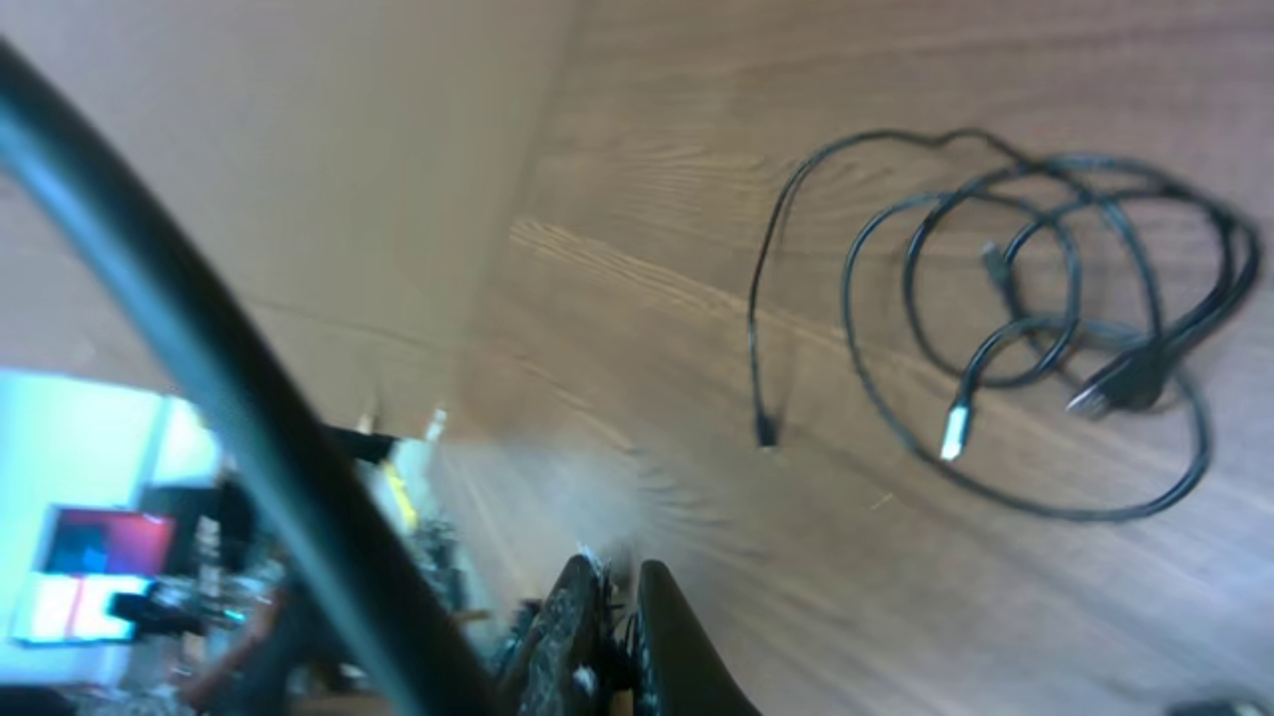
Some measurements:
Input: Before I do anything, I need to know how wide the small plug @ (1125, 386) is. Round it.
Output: Approximately 1 inch.
